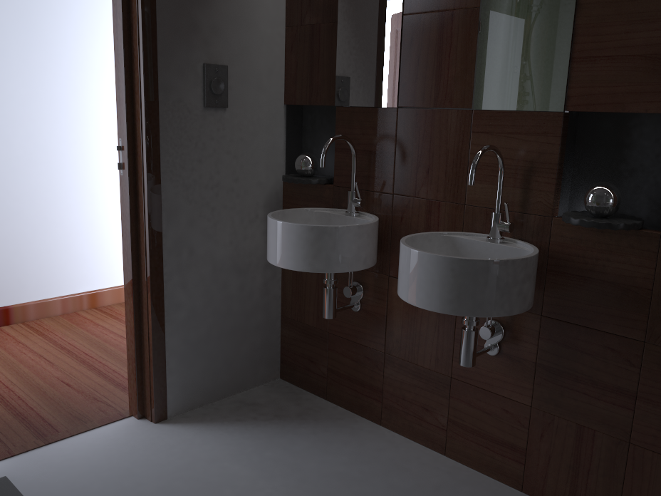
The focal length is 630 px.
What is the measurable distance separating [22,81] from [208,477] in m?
2.46

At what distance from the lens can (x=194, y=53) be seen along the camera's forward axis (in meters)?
2.39

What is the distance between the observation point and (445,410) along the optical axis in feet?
7.65

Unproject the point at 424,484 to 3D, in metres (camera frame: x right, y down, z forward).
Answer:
(0.32, 0.82, 2.18)

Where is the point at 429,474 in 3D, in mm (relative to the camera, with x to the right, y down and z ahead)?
(352, 808, 2237)

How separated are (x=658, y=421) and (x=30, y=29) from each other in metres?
3.48

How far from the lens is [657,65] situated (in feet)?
5.53

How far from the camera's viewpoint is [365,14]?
2.36 meters

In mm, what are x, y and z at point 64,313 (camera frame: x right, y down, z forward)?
(-1603, 393, 3819)

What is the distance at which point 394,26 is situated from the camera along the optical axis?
2.27m

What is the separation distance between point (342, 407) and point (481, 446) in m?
0.69

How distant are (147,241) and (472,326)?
1241 mm

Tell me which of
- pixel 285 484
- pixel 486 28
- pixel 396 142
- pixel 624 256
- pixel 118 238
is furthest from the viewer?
pixel 118 238

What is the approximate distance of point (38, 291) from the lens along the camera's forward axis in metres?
3.71

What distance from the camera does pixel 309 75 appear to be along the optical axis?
261cm

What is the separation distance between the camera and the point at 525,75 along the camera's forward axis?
76.6 inches

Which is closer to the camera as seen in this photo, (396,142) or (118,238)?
(396,142)

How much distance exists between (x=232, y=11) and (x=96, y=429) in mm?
1720

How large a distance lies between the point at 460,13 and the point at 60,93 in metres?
2.49

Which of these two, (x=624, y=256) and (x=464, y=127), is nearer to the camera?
(x=624, y=256)

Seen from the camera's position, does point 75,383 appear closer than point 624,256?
No

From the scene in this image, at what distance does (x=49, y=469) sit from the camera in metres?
2.20

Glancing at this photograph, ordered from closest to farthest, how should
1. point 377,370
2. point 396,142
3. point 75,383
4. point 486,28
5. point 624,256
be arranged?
point 624,256
point 486,28
point 396,142
point 377,370
point 75,383
